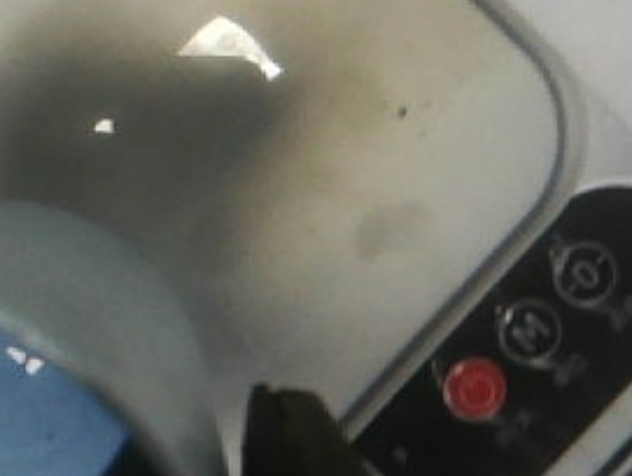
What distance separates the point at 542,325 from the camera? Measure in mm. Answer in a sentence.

The z-distance from the camera to the point at 542,325 is 213 mm.

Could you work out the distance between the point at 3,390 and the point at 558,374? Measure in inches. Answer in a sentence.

The estimated distance from the point at 558,374 to the point at 3,390 is 3.9 in.

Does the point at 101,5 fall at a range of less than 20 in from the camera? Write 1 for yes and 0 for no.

1

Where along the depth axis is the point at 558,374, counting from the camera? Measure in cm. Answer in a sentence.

Along the camera's viewing axis, the point at 558,374 is 21.5 cm out.

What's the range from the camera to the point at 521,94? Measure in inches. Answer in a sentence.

In this image, the depth of the point at 521,94 is roughly 7.6 in.

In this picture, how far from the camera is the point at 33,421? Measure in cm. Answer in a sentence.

From the lens, the point at 33,421 is about 19.4 cm away.

